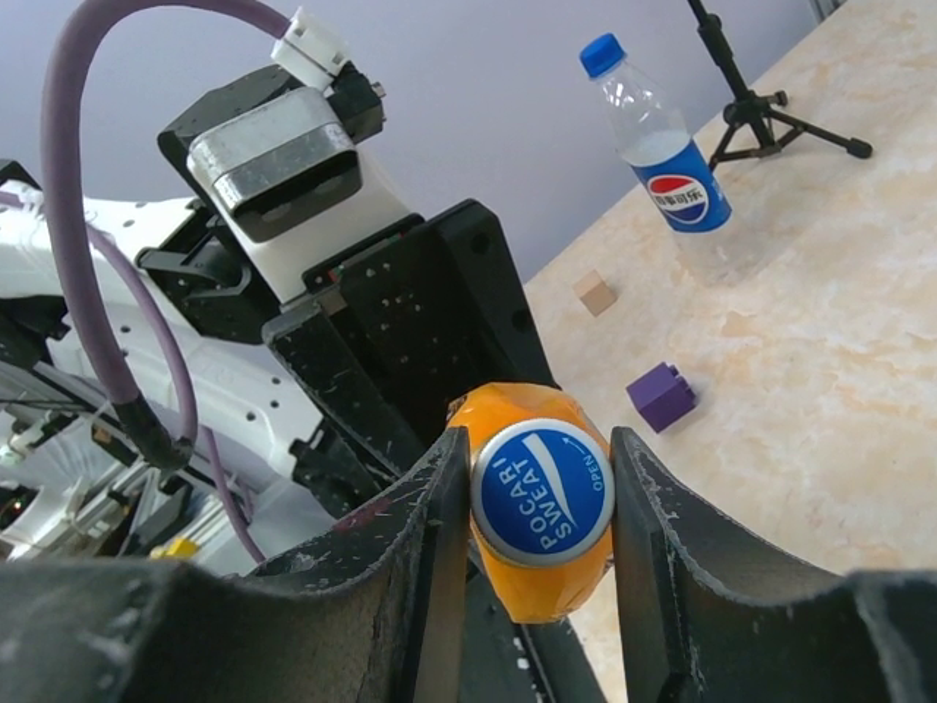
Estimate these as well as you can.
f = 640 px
<question>To get to the bottle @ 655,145, does the purple cube @ 663,396 need to travel up or down in the frame?</question>
<answer>up</answer>
<question>Which direction on screen, down or up, brings the dark blue cap @ 602,51 to the purple cube @ 663,396?</question>
<answer>down</answer>
<question>Does the purple cube @ 663,396 measure under 3.6 inches across?</question>
<answer>yep</answer>
<question>answer left or right: which way must the bottle move to be horizontally centred in the image?</question>
<answer>left</answer>
